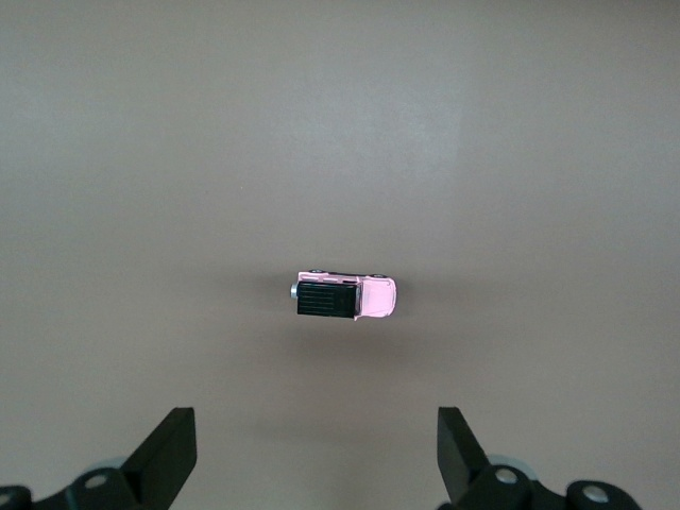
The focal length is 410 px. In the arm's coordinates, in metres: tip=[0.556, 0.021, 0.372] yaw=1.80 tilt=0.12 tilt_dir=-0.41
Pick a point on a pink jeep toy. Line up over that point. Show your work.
Pink jeep toy: at (326, 294)
Spot straight below the gripper: (356, 252)
Gap right in the picture: about -0.034 m
Gap up in the picture: about -0.040 m
Picture right, in the arm's axes = (cos(yaw), sin(yaw)) = (cos(1.80), sin(1.80)) = (-0.227, 0.974)
Picture up, in the arm's axes = (-sin(yaw), cos(yaw)) = (-0.974, -0.227)
Move = gap right * picture right + gap up * picture up = -0.034 * (-0.227, 0.974) + (-0.040) * (-0.974, -0.227) = (0.047, -0.024) m
New position = tip + move = (0.556, 0.021) + (0.047, -0.024) = (0.603, -0.003) m
Length of the move = sqrt(0.047^2 + (-0.024)^2) = 0.053 m
Already lined up (within 0.02 m)? 0.053 >= 0.02, so no
